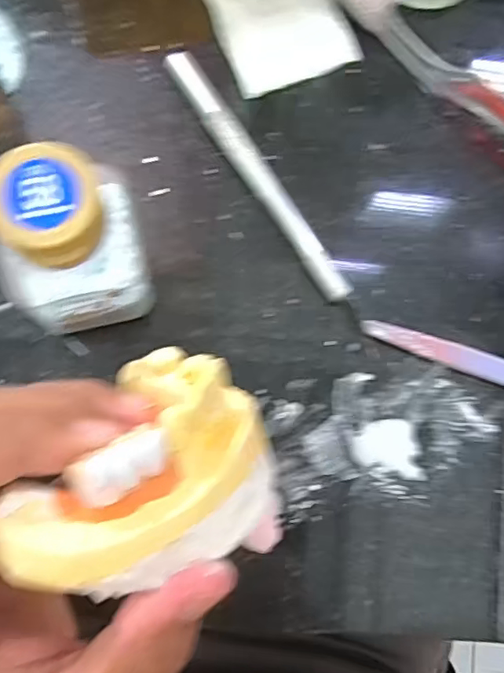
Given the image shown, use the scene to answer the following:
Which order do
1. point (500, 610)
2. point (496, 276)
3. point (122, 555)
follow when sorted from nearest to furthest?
point (122, 555) → point (500, 610) → point (496, 276)

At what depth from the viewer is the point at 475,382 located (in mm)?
220

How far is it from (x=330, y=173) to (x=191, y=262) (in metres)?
0.068

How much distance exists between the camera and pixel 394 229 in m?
0.230

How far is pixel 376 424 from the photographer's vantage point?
0.702 ft

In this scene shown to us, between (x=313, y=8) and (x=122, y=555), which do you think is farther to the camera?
(x=313, y=8)

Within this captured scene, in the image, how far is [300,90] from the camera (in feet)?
0.778

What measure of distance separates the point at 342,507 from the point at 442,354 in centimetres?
7.0

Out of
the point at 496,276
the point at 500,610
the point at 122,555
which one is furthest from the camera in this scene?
the point at 496,276

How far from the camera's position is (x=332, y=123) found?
237mm

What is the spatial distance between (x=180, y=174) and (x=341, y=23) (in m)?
0.092

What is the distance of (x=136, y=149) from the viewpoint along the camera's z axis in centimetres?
22.4

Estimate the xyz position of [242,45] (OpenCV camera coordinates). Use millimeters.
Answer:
(-4, -117, 234)

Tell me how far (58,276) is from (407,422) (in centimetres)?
13.8

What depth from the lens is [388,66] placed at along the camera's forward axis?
0.791 ft

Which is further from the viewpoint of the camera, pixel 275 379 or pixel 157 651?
pixel 275 379

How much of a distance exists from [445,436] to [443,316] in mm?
48

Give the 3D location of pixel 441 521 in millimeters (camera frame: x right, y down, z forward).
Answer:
(72, 70, 209)

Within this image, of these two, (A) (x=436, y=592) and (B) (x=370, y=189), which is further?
(B) (x=370, y=189)

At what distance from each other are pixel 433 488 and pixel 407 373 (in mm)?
45

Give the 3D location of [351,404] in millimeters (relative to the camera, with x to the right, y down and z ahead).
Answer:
(38, 27, 214)

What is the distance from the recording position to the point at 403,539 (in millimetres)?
207

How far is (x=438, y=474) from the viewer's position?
213 mm
